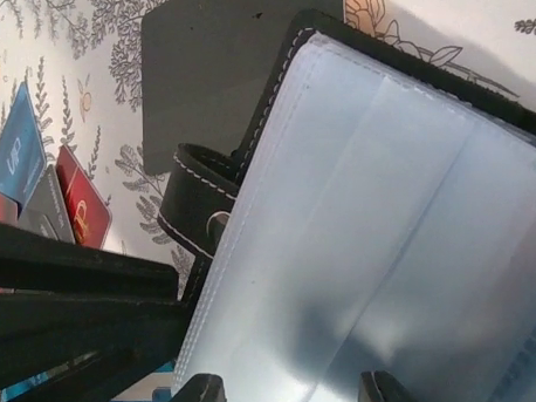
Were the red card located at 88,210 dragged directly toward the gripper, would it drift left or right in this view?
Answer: right
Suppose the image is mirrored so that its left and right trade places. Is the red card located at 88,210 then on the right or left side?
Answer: right
